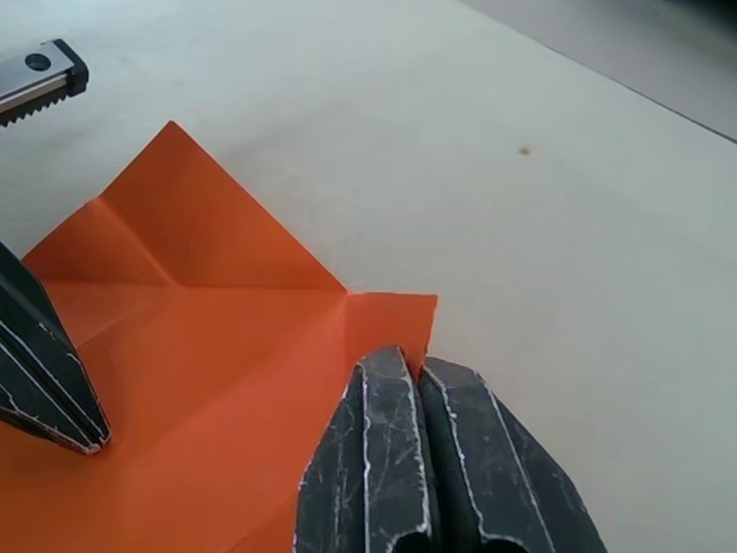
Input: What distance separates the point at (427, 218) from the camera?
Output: about 7.4 inches
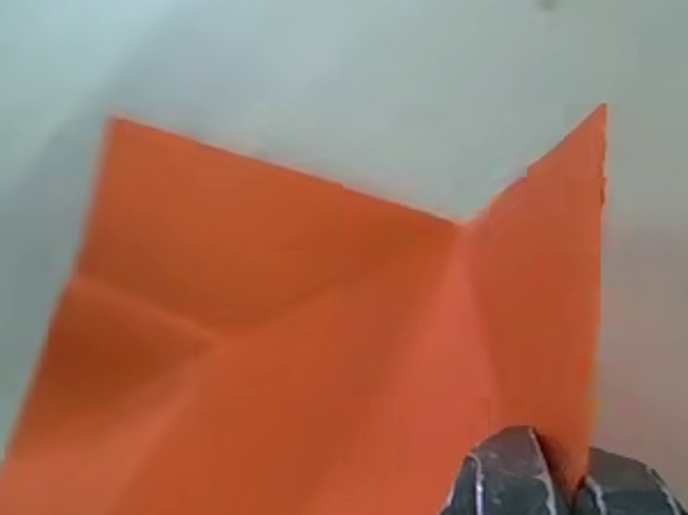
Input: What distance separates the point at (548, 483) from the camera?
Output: about 2.9 inches
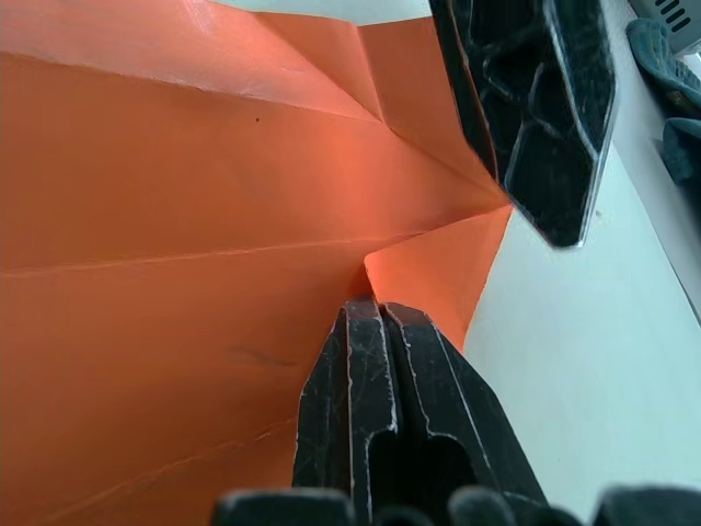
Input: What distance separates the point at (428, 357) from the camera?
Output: about 2.7 inches
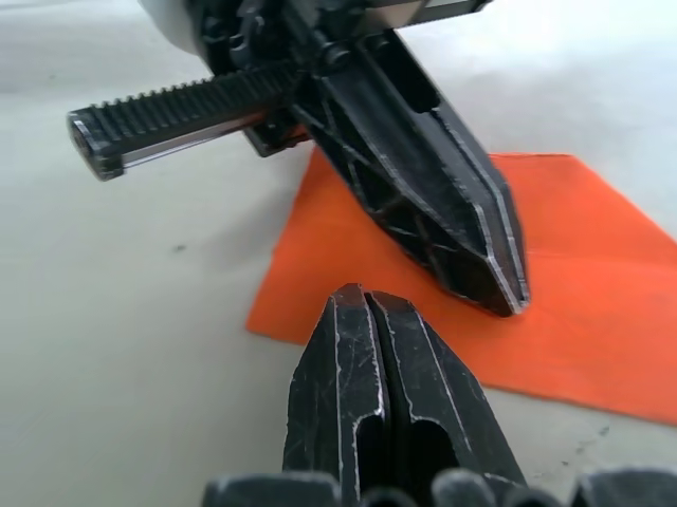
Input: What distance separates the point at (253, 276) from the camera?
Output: about 4.8 inches
